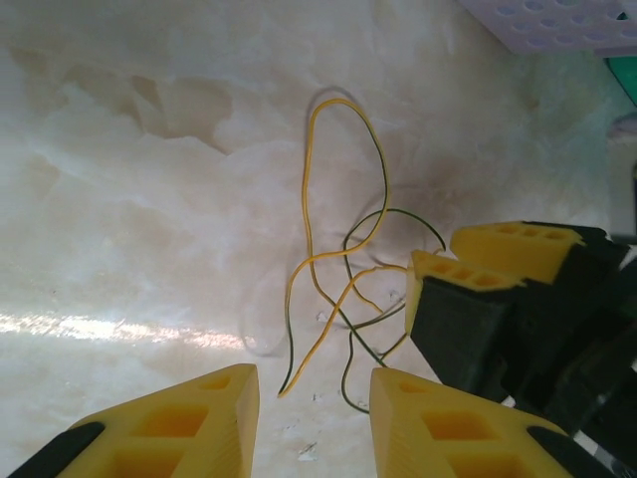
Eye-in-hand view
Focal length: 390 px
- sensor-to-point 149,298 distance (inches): 6.8
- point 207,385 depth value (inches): 3.1
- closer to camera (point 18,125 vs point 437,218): point 18,125
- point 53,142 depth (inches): 5.5
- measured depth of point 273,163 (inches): 7.2
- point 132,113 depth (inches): 5.9
